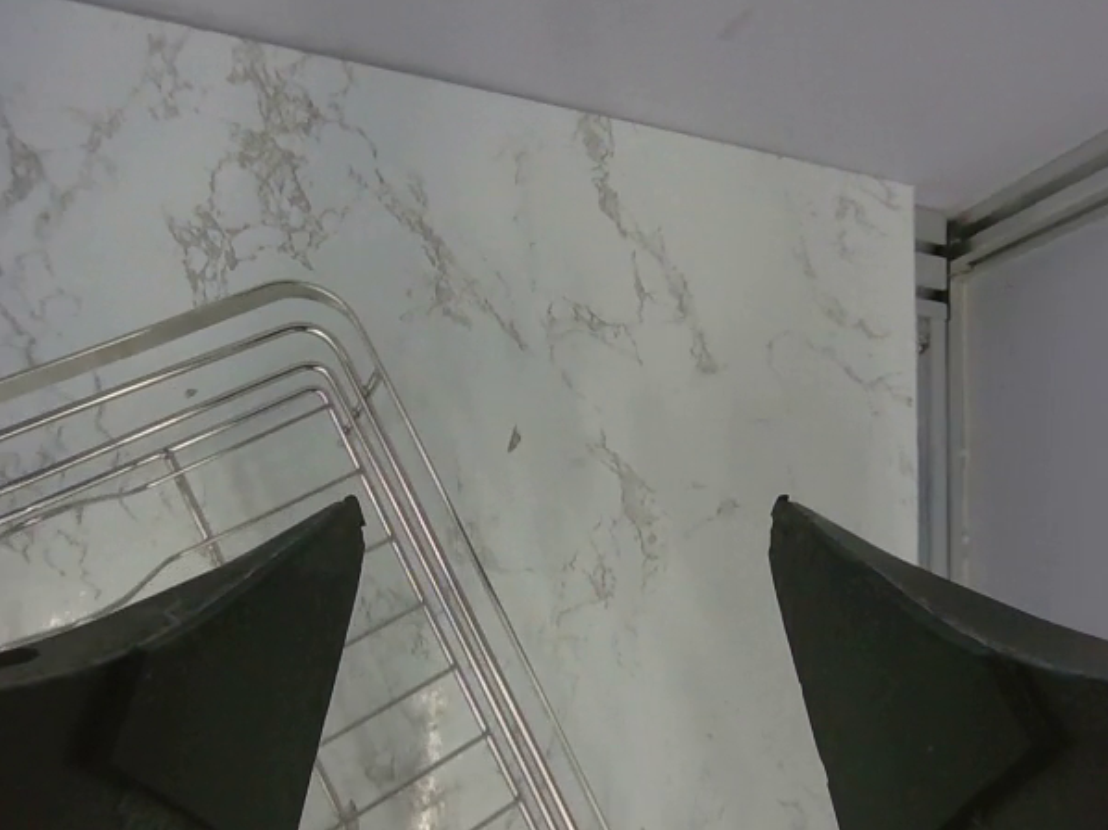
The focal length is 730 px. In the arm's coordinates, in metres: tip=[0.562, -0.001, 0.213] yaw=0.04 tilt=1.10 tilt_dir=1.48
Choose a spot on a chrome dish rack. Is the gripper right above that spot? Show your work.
Chrome dish rack: at (202, 428)
Spot straight below the gripper: (462, 553)
Gap right in the image ~ -0.112 m
Gap up in the image ~ 0.052 m
Image right, in the arm's axes = (cos(yaw), sin(yaw)) = (cos(0.04), sin(0.04)) = (0.999, 0.040)
Image up, in the arm's axes = (-sin(yaw), cos(yaw)) = (-0.040, 0.999)
Move = gap right * image right + gap up * image up = -0.112 * (0.999, 0.040) + 0.052 * (-0.040, 0.999) = (-0.114, 0.047) m
Goal = tip + move = (0.562, -0.001) + (-0.114, 0.047) = (0.448, 0.046) m
Distance to move = sqrt((-0.114)**2 + 0.047**2) = 0.123 m
Lined up (within 0.02 m)? 0.123 >= 0.02, so no
